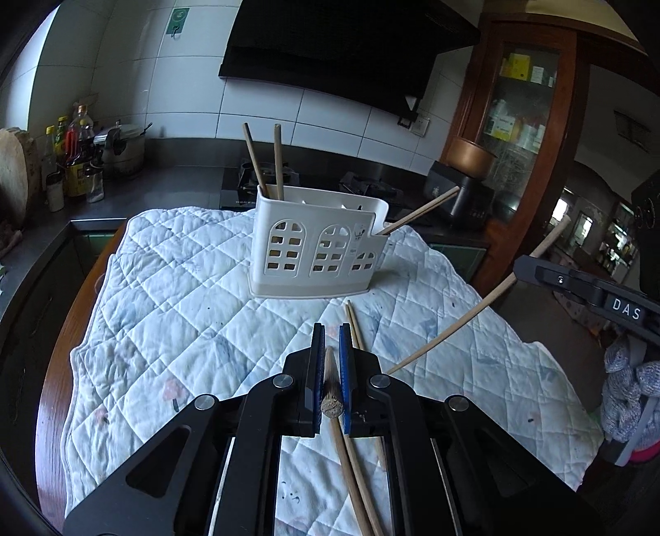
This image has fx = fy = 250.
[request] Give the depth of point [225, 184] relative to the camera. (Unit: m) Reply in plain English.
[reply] The depth of point [225, 184] is 0.754 m.
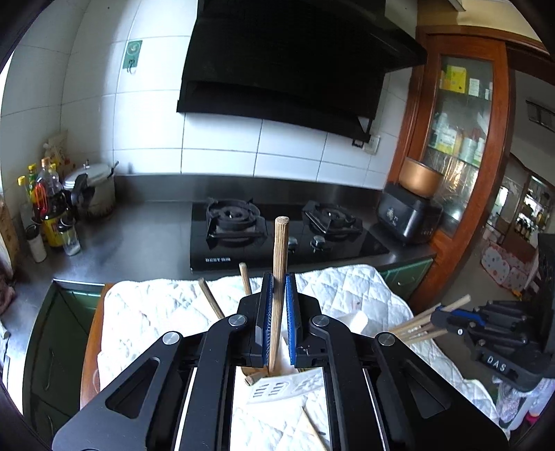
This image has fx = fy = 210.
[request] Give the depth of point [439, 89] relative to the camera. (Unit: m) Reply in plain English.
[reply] The depth of point [439, 89] is 0.793 m.
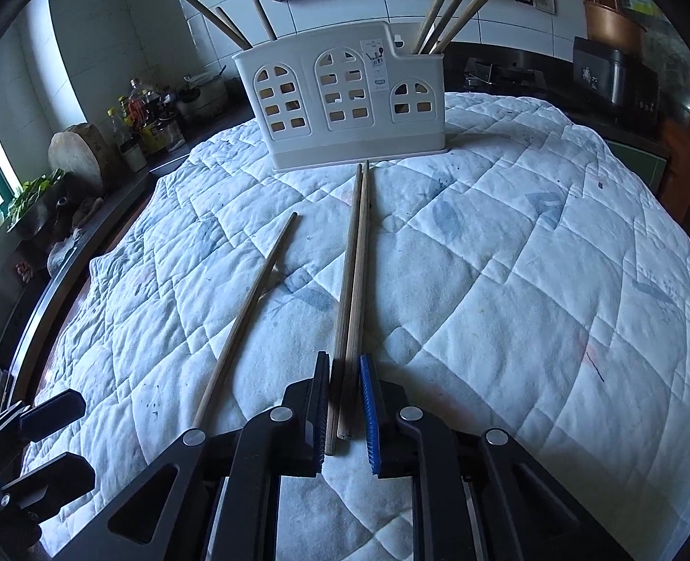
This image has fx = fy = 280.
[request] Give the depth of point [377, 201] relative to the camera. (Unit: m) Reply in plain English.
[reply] The depth of point [377, 201] is 0.217 m.
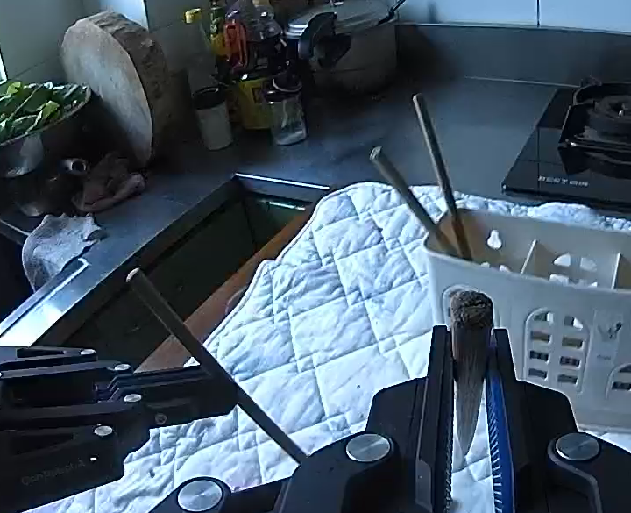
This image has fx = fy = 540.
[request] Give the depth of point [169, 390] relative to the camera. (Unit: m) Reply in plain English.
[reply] The depth of point [169, 390] is 0.218 m.
